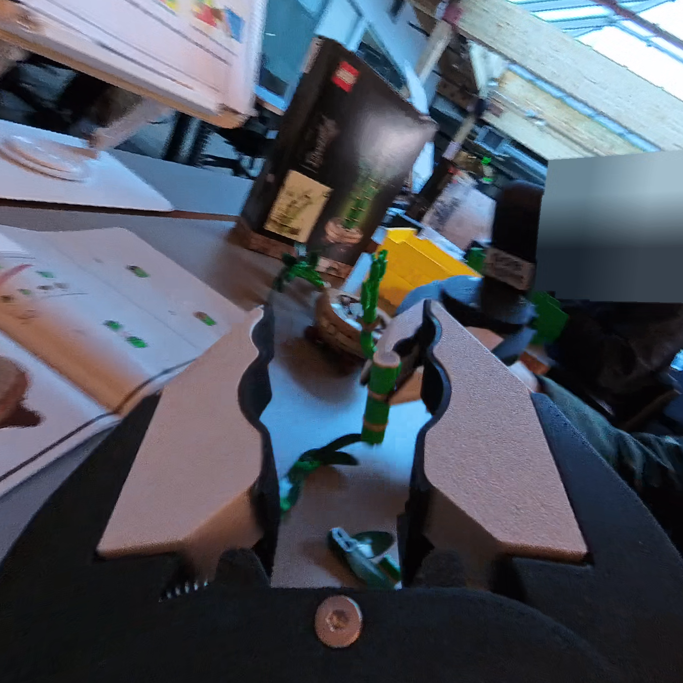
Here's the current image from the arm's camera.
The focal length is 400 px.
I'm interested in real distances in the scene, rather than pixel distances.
(1) how far is it point (114, 553) to point (82, 427)
Round it.
Solution: 0.18 m
(2) Report the point-to-point distance between point (140, 12) and point (80, 148). Round it.
Solution: 0.21 m
(3) Based on this photo, what's the distance between point (633, 444) and point (313, 664)? Round it.
Solution: 0.46 m
(4) Depth to point (140, 12), please. Round it.
Solution: 0.35 m
(5) If I'm looking through this camera, how far away is point (80, 148)? Round it.
Solution: 0.49 m
(6) Find the distance between point (114, 553) and the camera. Round it.
Solution: 0.06 m
(7) Checking: how far is point (82, 427) from my camera right now? Round it.
Solution: 0.21 m
(8) Is it point (313, 664) or point (633, 444) that's farther from the camera?
Solution: Point (633, 444)
